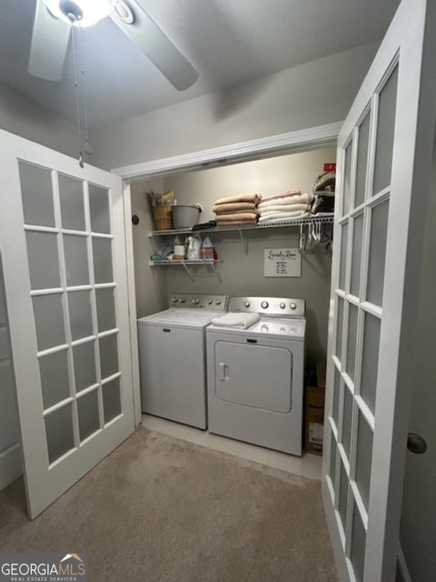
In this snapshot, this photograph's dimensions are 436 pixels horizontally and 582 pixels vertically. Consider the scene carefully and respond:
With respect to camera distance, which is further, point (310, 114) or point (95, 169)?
point (95, 169)

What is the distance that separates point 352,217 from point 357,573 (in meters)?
1.37

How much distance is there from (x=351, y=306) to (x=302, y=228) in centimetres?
118

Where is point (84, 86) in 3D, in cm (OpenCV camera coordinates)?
(-83, -127, 146)

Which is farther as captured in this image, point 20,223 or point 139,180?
point 139,180

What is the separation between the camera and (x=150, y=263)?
2.47 metres

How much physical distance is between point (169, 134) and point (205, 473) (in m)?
2.36

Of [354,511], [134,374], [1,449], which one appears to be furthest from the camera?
[134,374]

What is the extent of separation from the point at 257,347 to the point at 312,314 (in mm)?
828

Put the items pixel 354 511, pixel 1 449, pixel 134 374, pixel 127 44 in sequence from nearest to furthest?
pixel 354 511, pixel 127 44, pixel 1 449, pixel 134 374

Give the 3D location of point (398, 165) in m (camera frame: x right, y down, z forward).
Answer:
(0.46, -0.32, 0.60)

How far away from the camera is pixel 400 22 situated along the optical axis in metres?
0.59

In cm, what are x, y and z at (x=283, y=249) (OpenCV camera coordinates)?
(62, -40, 224)

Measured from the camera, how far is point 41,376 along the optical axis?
131 cm

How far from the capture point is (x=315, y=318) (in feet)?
7.25

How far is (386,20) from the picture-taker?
1.04 meters

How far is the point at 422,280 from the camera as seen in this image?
0.90 m

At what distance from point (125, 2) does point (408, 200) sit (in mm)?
1024

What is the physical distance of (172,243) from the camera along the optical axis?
8.71 ft

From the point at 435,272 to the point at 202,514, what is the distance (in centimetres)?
166

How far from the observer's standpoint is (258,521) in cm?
128

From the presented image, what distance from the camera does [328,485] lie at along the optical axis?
1.27 m
